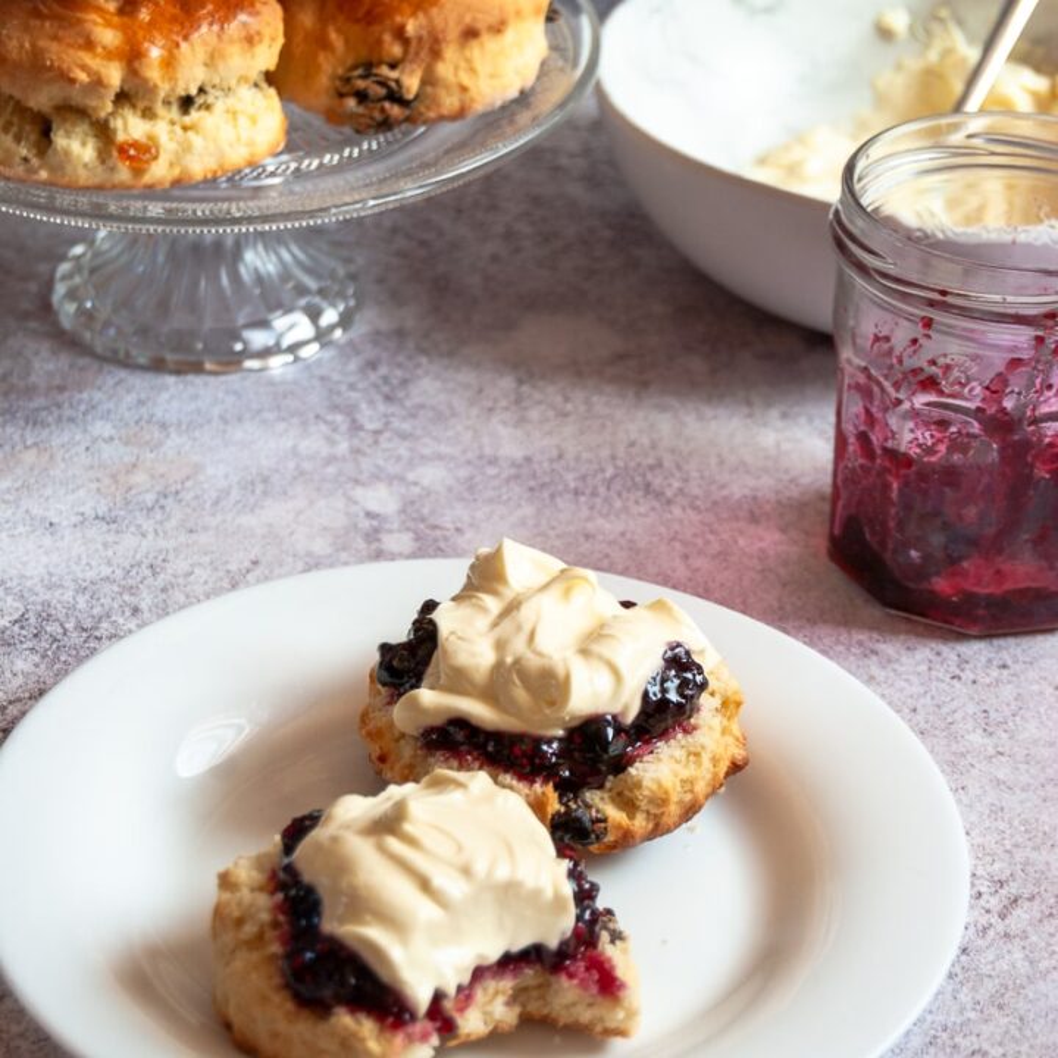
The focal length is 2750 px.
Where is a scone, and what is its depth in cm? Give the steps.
Position in the image: (560, 700)
Edge pixels: (381, 650), (745, 753)
Span in the image = √((745 − 381)² + (753 − 650)²) = 378 px
True span ≈ 7.0 cm
Distance from the camera = focal length × true span / span in the image = 2750 × 7.0 / 378 = 50.9 cm
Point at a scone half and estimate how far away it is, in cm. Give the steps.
Position in the image: (604, 804)
Edge pixels: (372, 763), (736, 772)
Span in the image = √((736 − 372)² + (772 − 763)²) = 364 px
True span ≈ 6.7 cm
Distance from the camera = focal length × true span / span in the image = 2750 × 6.7 / 364 = 50.6 cm
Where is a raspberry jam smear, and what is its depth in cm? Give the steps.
Position in the image: (368, 994)
Edge pixels: (282, 944), (612, 964)
Span in the image = √((612 − 282)² + (964 − 944)²) = 331 px
True span ≈ 5.4 cm
Distance from the camera = focal length × true span / span in the image = 2750 × 5.4 / 331 = 44.9 cm
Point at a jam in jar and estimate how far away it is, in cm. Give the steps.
Position in the image: (949, 373)
Edge pixels: (949, 118), (949, 625)
Span in the image = 625 − 118 = 507 px
True span ≈ 10.7 cm
Distance from the camera = focal length × true span / span in the image = 2750 × 10.7 / 507 = 58.0 cm
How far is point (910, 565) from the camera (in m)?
0.591
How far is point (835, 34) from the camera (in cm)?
77.4
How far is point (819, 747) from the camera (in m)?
0.532
